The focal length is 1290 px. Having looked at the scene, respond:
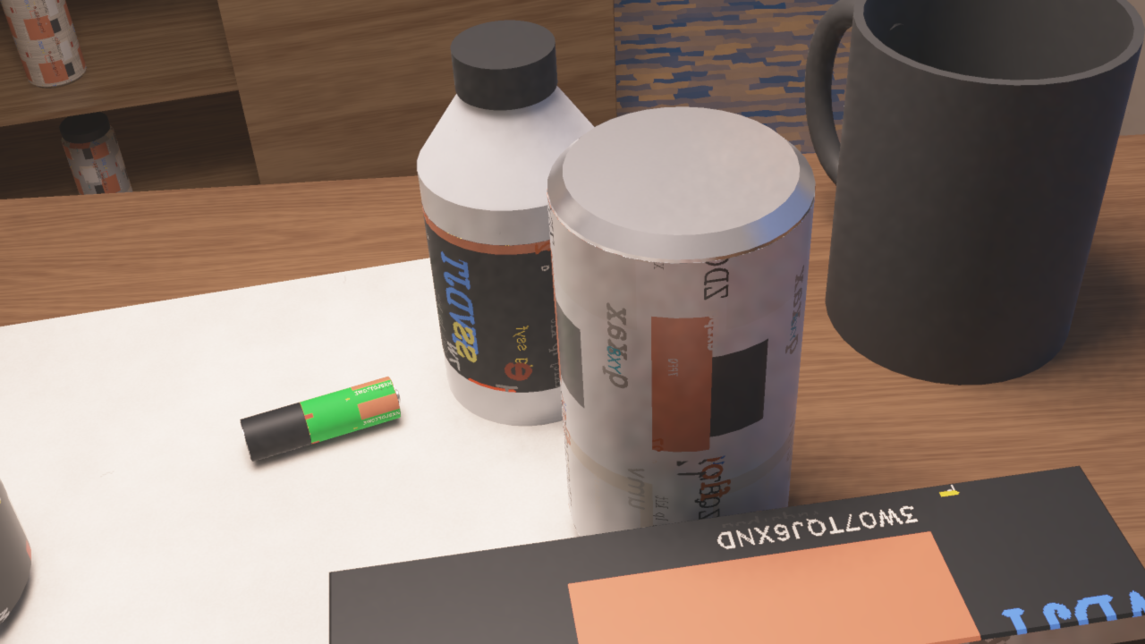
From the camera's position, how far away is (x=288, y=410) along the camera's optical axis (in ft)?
1.362

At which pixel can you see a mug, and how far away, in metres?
(967, 173), 0.383 metres

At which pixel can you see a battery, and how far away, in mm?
(320, 418), 415 mm

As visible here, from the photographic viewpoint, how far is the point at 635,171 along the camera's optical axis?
317mm

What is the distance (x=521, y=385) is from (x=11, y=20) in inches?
48.68

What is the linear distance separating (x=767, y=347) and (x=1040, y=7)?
0.610 ft

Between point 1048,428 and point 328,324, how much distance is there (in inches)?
9.86

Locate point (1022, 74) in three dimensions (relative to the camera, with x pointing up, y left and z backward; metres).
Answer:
(0.085, -0.154, -0.443)

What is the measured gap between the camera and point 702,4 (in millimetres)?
2070

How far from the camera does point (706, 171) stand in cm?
31.5

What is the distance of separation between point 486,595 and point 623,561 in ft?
0.117

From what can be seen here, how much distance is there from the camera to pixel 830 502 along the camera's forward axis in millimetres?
339

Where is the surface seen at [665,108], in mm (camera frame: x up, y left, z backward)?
(56, -24, -339)

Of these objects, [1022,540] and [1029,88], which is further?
[1029,88]

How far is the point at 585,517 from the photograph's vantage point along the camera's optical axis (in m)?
0.371

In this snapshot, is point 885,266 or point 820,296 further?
point 820,296

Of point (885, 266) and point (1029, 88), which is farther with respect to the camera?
point (885, 266)

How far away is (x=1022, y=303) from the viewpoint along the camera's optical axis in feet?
1.353

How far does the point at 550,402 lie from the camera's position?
1.376ft
